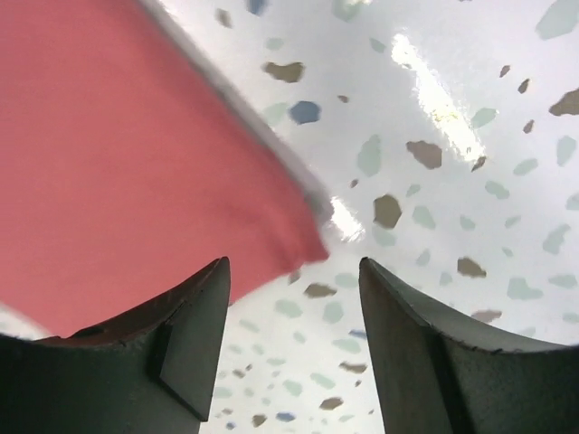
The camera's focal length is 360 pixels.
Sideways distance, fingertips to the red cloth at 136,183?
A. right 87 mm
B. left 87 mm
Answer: B. left 87 mm
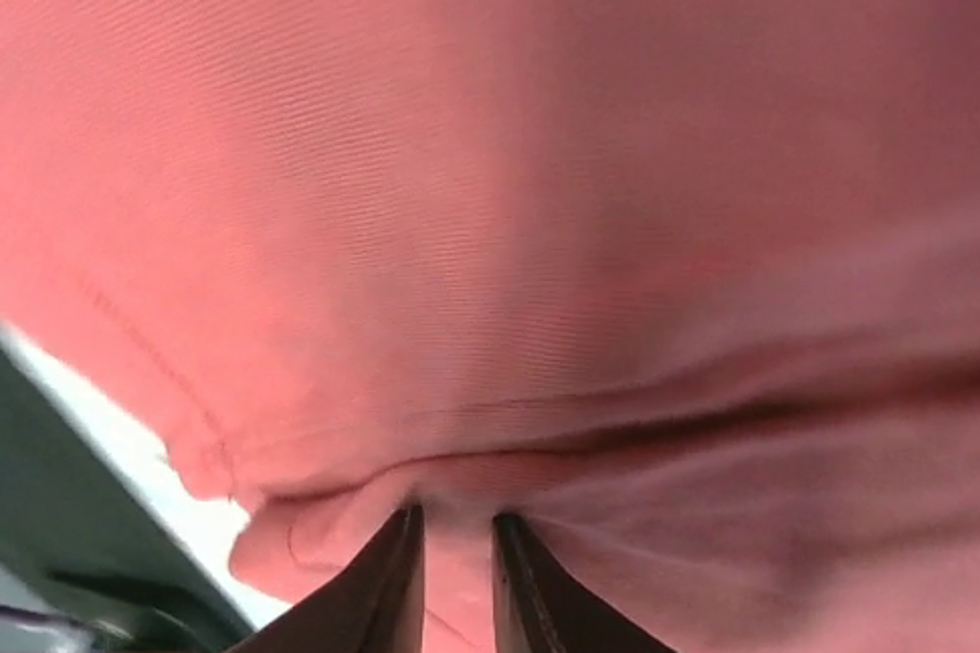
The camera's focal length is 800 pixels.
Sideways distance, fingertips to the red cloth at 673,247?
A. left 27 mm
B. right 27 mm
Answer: B. right 27 mm
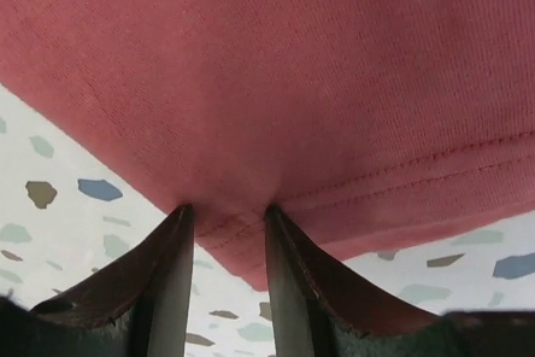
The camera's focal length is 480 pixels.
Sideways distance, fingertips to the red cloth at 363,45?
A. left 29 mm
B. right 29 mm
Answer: B. right 29 mm
